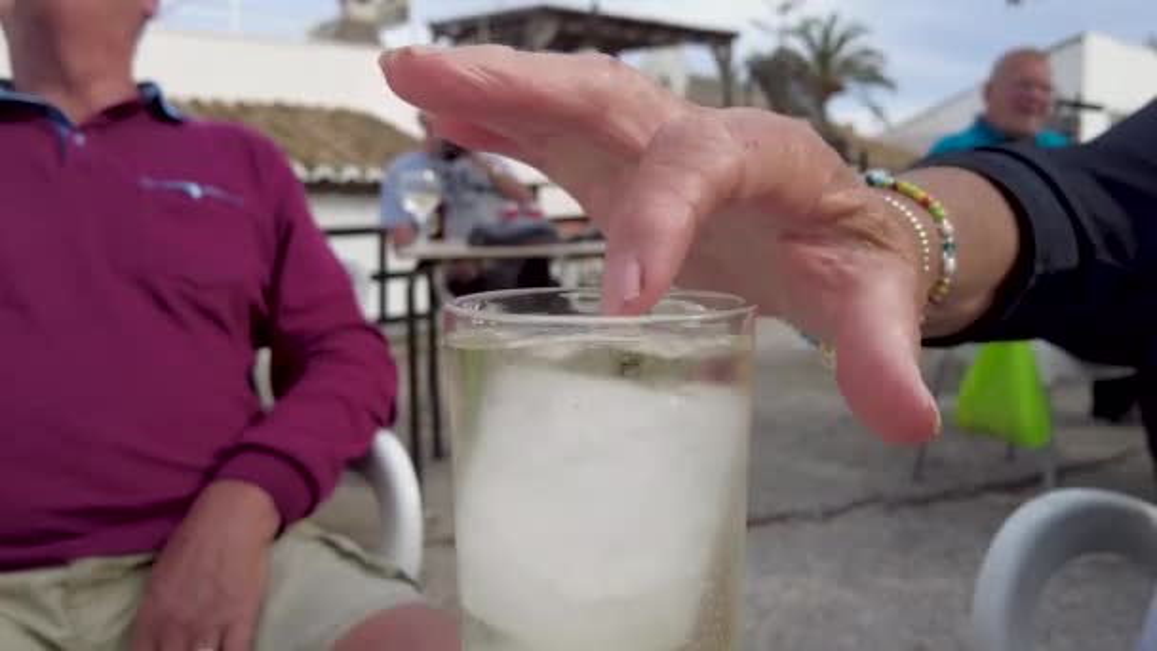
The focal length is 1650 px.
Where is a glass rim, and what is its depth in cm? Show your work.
Location: (600, 318)
Endpoints: (444, 307), (752, 311)
Apparent span = √((752 − 444)² + (311 − 307)²) = 308 px
True span ≈ 8.0 cm
Depth = focal length × true span ÷ apparent span = 1650 × 8.0 ÷ 308 = 42.9 cm
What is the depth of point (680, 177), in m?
0.406
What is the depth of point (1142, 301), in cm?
58.0
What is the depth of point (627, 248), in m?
0.402
